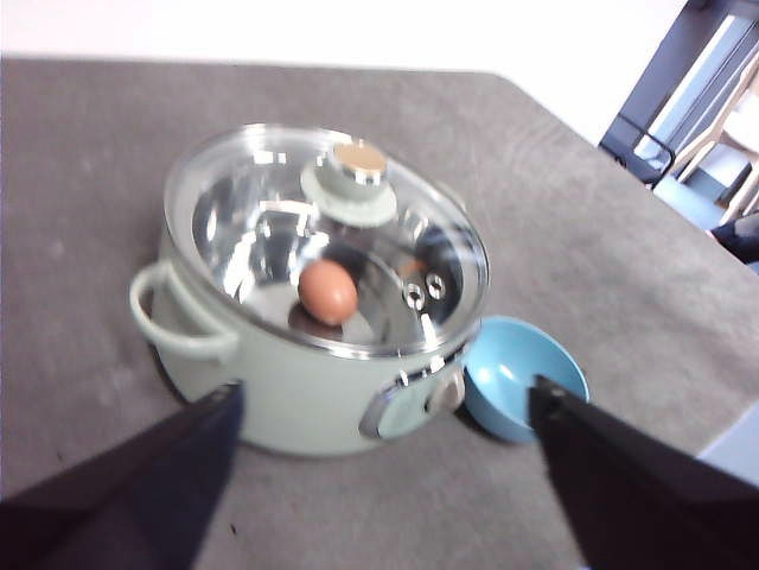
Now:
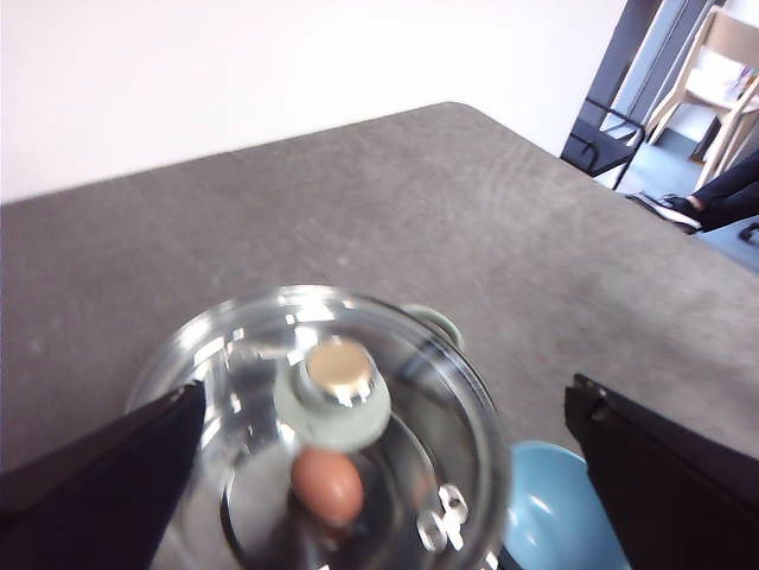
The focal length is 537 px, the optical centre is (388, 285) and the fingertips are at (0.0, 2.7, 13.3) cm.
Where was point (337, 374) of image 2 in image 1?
[357, 163]
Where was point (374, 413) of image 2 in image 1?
[379, 208]
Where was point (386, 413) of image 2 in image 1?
[391, 211]
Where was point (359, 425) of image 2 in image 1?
[366, 212]
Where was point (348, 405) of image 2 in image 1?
[362, 184]
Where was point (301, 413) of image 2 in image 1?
[323, 195]
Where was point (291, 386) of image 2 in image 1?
[316, 177]
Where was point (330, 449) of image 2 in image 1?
[340, 229]
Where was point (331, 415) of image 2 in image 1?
[346, 199]
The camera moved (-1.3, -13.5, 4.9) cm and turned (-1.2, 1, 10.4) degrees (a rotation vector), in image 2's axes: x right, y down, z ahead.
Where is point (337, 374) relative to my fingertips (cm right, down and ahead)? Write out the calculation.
Match in image 1: (357, 163)
Lens distortion: small
Corrected for the turn = (357, 163) rotated by (1.2, -1, -10.4) degrees = (325, 159)
Disparity in y = 159 - 374 = -215 px
Pixels from centre = 159 - 285 = -126 px
Depth = (focal length * move down - pixels from centre * move ahead) / disparity = (537 * (-13.5) - (-126) * 4.9) / (-215) = (-7249.5 - (-617.4)) / (-215) = -6632.1 / (-215) = 30.8 cm
Right of the camera = (x - centre x) * depth / focal length = (337 - 388) * 30.8 / 537 = -2.9 cm
Down from the camera = (y - centre y) * depth / focal length = (374 - 285) * 30.8 / 537 = 5.1 cm
From the fingertips = (right, down, depth) - fingertips = (-2.9, 5.1, 30.8) - (0.0, 2.7, 13.3) = (-2.9, 2.4, 17.5) cm
Would the fingertips close on that exact spot? no
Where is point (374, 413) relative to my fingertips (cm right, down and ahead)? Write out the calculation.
Match in image 1: (379, 208)
Lens distortion: small
Corrected for the turn = (379, 208) rotated by (1.2, -1, -10.4) degrees = (355, 200)
Disparity in y = 200 - 413 = -213 px
Pixels from centre = 200 - 285 = -85 px
Depth = (focal length * move down - pixels from centre * move ahead) / disparity = (537 * (-13.5) - (-85) * 4.9) / (-213) = (-7249.5 - (-416.5)) / (-213) = -6833 / (-213) = 32.1 cm
Right of the camera = (x - centre x) * depth / focal length = (374 - 388) * 32.1 / 537 = -0.8 cm
Down from the camera = (y - centre y) * depth / focal length = (413 - 285) * 32.1 / 537 = 7.7 cm
From the fingertips = (right, down, depth) - fingertips = (-0.8, 7.7, 32.1) - (0.0, 2.7, 13.3) = (-0.8, 5.0, 18.8) cm
Would the fingertips close on that exact spot? no
